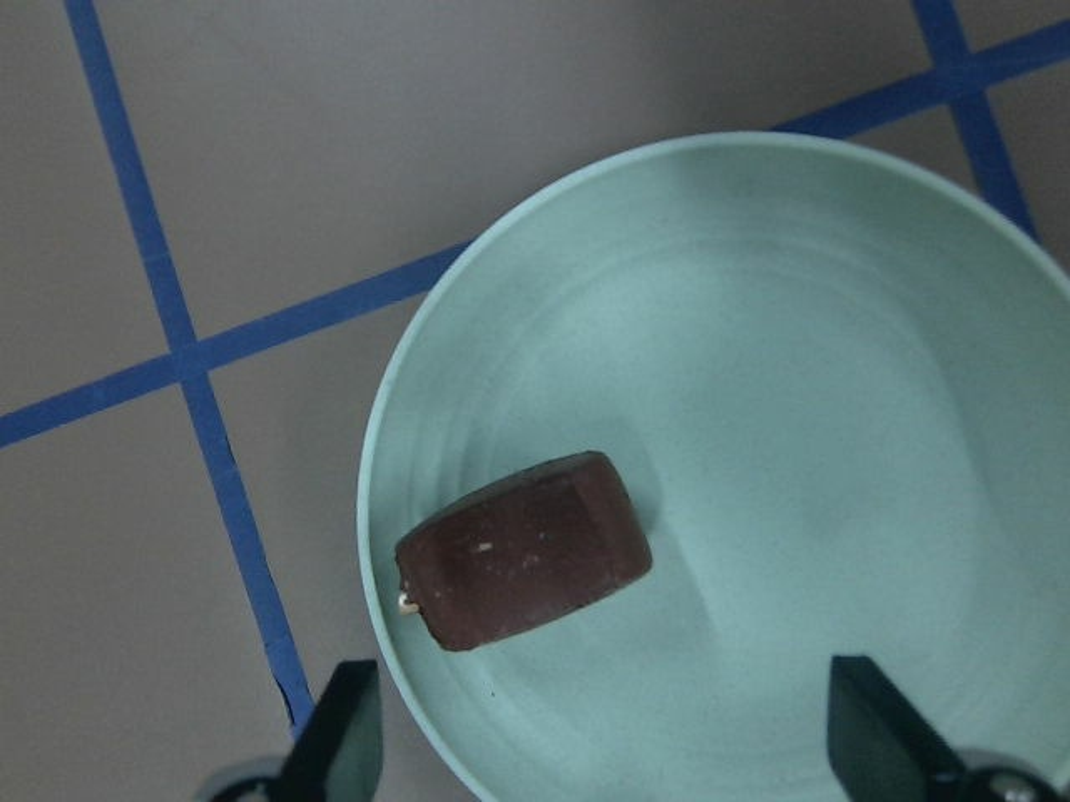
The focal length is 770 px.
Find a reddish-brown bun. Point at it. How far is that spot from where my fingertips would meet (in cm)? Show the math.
Where the fingertips would meet: at (599, 681), depth ≈ 16.0 cm
Reddish-brown bun: at (522, 550), depth ≈ 18.6 cm
Ahead = object depth − fingertip depth = 18.6 − 16.0 = 2.6 cm
Right of the fingertips ≈ -1.7 cm
Down from the fingertips ≈ -2.2 cm
Total distance = √(ahead² + right² + down²) = √(2.6² + (-1.7)² + (-2.2)²) = 3.8 cm
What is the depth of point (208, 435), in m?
0.244
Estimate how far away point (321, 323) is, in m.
0.237
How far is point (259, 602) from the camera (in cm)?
24.3
